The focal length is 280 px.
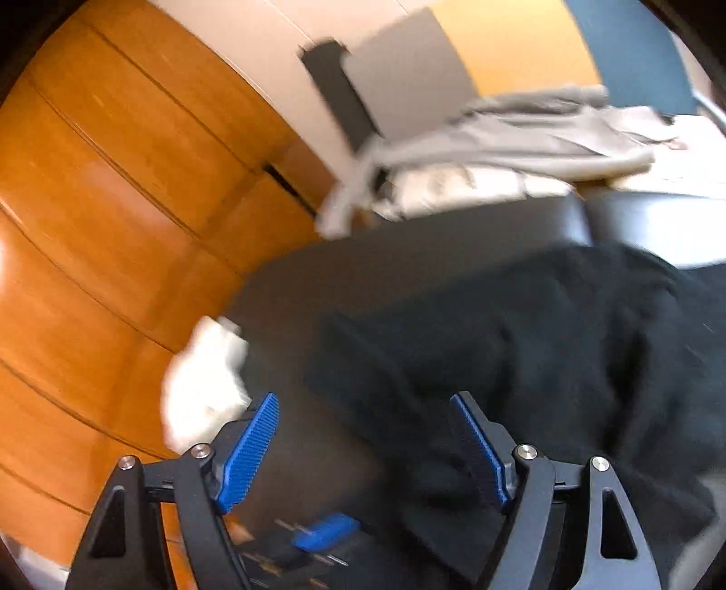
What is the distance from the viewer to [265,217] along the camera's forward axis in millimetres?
1058

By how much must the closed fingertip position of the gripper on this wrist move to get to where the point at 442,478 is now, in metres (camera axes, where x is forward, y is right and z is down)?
(0.070, 0.067, 0.099)

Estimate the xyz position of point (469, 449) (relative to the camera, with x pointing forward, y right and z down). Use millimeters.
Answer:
(89, 40, 49)

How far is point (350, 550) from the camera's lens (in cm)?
20.1

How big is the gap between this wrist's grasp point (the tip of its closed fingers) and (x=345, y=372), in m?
0.193

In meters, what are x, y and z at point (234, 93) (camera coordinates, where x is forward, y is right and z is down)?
(0.879, -0.589, -1.042)

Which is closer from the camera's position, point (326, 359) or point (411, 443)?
point (411, 443)

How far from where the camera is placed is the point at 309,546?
0.201 metres

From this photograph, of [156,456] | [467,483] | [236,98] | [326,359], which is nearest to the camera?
[467,483]

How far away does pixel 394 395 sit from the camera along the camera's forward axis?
0.892 ft

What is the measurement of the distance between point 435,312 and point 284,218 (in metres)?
1.012

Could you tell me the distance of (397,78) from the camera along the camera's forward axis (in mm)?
614

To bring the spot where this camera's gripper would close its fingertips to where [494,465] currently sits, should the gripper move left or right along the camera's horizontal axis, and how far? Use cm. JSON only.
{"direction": "right", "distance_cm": 3.9}

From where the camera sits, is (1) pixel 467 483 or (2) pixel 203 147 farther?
(2) pixel 203 147

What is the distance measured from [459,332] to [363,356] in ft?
0.364

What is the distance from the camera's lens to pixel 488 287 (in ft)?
0.893

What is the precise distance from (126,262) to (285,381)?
768 mm

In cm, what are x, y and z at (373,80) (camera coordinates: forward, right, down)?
(65.3, 3.9, -76.1)

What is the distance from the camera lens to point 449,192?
57.3 centimetres

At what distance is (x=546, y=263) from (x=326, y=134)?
1.303 m

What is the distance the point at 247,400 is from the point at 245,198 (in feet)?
2.844

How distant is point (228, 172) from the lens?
3.036 feet

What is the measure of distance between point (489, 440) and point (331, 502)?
247 millimetres

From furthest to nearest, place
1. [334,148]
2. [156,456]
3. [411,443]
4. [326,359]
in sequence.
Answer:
[334,148] → [156,456] → [326,359] → [411,443]

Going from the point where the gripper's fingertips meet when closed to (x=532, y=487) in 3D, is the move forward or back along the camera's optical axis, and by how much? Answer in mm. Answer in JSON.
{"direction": "back", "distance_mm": 75}

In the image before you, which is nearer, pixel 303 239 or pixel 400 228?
pixel 400 228

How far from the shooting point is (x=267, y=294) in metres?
0.636
